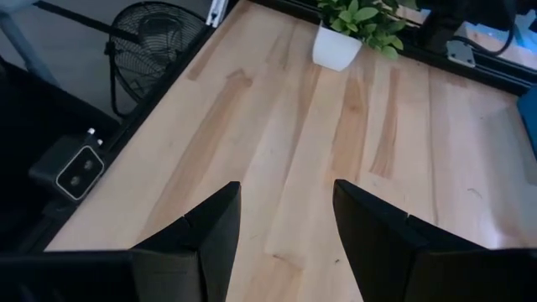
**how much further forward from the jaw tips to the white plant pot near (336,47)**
34.0 cm.

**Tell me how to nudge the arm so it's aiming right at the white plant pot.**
9.3 cm right / 5.7 cm up.

